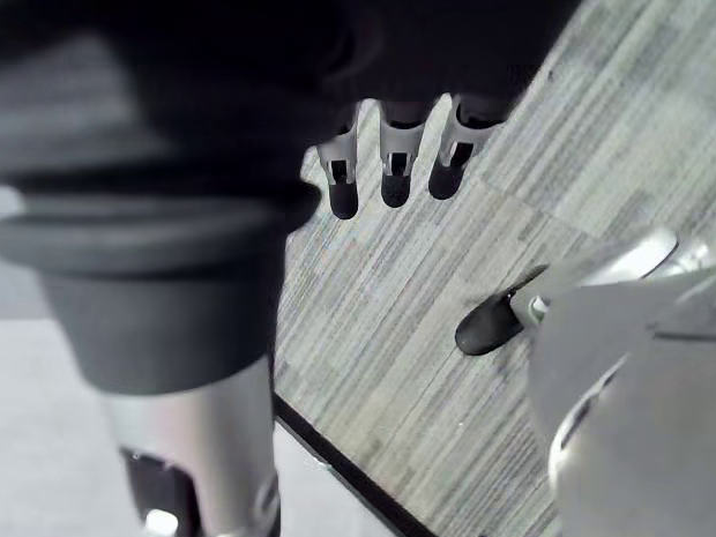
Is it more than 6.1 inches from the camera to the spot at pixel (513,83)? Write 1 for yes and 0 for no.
0
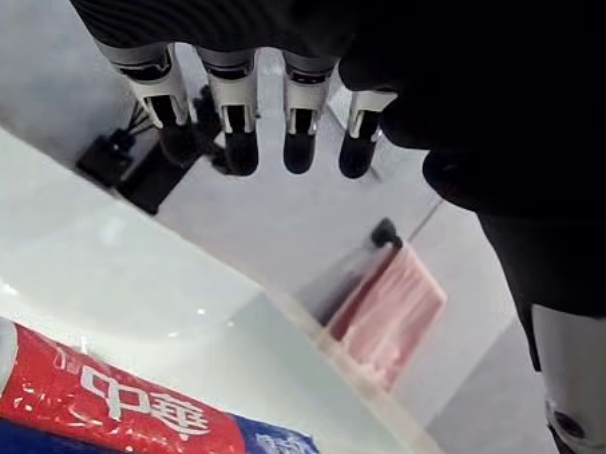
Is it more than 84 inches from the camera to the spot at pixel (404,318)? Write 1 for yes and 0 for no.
0
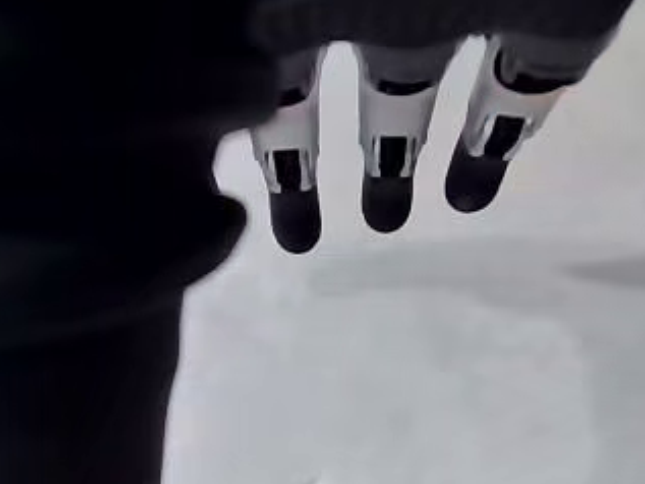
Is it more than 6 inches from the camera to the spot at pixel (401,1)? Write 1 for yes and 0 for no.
0
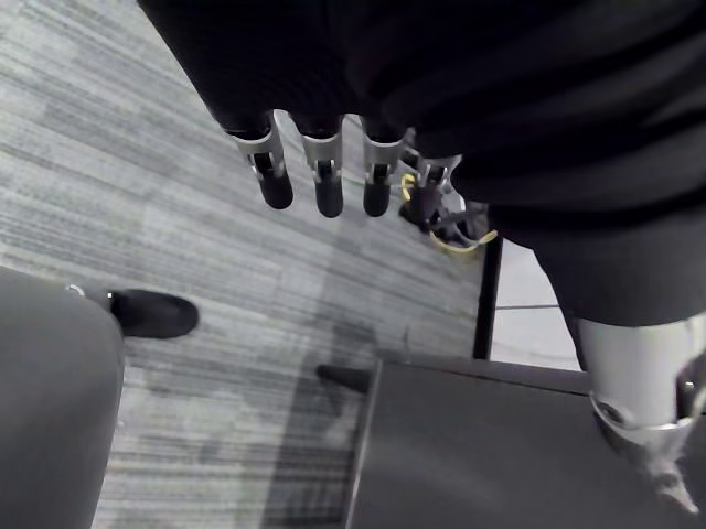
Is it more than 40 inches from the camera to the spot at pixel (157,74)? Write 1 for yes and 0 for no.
0
